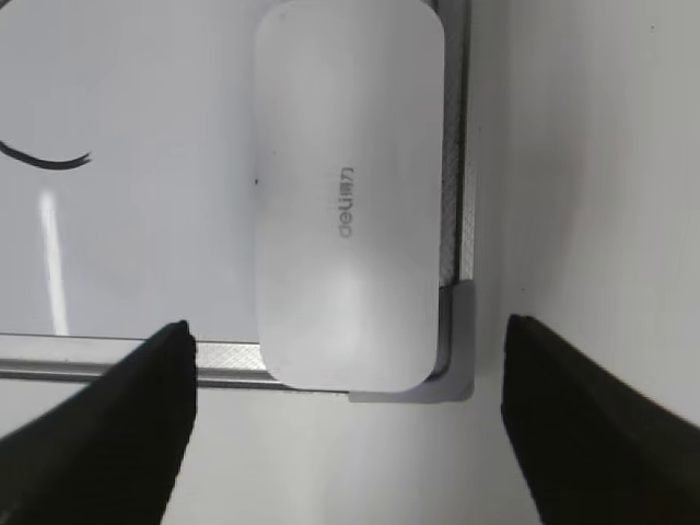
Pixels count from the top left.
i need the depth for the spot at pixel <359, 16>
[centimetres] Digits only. 18.0
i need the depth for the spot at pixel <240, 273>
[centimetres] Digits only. 21.4
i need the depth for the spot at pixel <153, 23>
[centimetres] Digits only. 20.5
